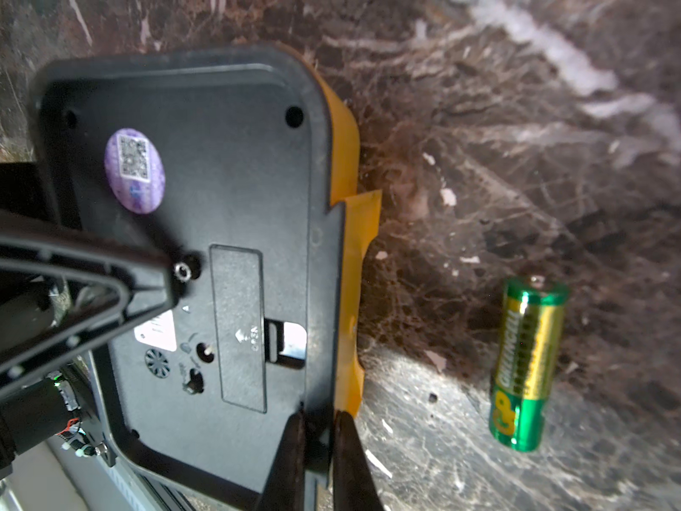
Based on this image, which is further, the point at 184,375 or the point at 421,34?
the point at 184,375

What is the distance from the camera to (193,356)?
0.109 meters

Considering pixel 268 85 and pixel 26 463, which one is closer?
pixel 268 85

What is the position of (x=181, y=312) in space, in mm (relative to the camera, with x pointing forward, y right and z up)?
(106, -62, -21)

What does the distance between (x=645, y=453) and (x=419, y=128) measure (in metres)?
0.107

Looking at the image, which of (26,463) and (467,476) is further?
(26,463)

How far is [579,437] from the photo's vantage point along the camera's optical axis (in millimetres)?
93

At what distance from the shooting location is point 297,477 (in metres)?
0.066

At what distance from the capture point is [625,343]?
0.273ft

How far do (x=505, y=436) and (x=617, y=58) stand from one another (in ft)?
0.313

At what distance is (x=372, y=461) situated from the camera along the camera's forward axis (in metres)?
0.133

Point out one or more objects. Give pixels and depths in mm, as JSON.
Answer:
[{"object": "battery", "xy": [527, 365], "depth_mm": 83}, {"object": "purple sticker", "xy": [134, 170], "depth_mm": 94}, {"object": "yellow-and-black plastic alarm clock", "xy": [194, 177], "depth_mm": 90}]

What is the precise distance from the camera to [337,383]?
8.3 cm

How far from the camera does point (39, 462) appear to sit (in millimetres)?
467

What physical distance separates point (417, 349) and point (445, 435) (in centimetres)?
3.4

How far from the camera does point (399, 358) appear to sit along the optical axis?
0.115 m

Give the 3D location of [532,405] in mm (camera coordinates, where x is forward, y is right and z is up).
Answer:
(85, 54, -40)
